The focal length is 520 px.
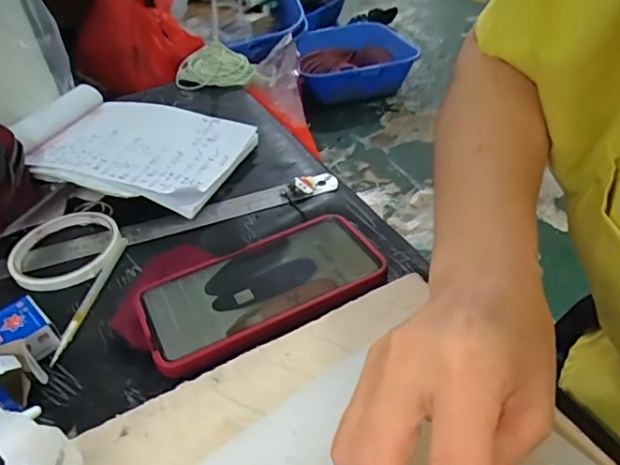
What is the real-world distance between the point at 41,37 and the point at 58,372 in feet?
1.27

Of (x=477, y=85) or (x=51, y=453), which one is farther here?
(x=477, y=85)

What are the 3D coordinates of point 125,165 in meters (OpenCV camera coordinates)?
(-0.165, -0.060, 0.470)

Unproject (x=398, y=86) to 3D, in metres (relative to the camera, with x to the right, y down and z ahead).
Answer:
(0.441, -0.726, 2.608)

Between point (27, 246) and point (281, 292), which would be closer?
point (281, 292)

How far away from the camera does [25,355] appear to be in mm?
322

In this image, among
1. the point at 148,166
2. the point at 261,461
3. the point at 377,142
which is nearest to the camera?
the point at 261,461

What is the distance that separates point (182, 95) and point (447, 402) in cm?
58.5

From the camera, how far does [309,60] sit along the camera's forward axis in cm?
259.3

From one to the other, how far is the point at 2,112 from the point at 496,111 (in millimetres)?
502

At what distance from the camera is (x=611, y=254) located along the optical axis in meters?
0.27

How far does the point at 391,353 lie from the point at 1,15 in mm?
485

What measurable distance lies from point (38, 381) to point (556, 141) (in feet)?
1.17

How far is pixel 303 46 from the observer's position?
2.49m

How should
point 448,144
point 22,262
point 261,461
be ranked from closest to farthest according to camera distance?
point 261,461 < point 448,144 < point 22,262

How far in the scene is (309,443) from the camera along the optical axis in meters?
0.23

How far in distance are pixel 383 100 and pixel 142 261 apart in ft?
7.28

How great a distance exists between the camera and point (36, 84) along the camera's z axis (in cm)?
55.9

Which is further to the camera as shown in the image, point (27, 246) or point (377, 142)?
point (377, 142)

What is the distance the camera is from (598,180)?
1.037ft

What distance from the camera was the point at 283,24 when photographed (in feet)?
7.33

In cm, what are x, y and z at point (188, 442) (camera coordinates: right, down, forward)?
(-6.1, 10.7, 26.5)

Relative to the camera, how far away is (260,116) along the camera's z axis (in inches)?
23.77
